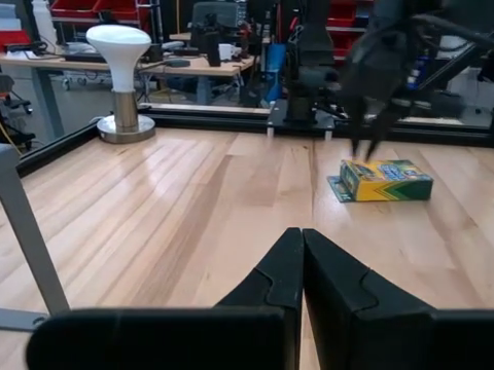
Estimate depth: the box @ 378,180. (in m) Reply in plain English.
From where the picture was taken, the box @ 378,180 is about 0.402 metres away.
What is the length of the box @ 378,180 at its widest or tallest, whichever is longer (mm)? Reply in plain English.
End to end, the box @ 378,180 spans about 130 millimetres.
